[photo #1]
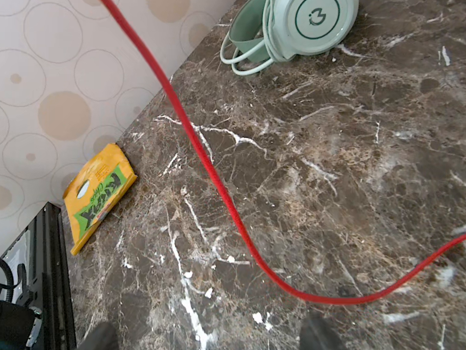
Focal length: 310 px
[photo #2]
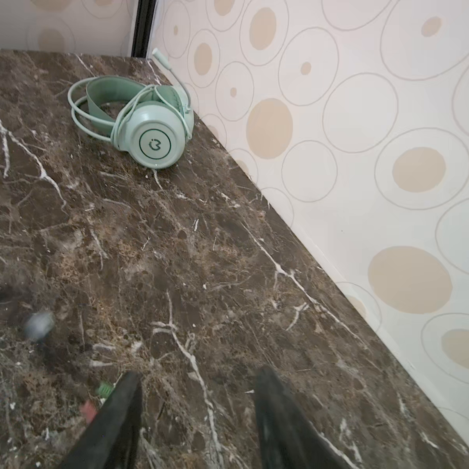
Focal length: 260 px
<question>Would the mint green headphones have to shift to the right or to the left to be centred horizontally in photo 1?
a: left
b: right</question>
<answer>a</answer>
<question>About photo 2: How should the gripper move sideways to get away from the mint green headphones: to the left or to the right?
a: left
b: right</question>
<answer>b</answer>
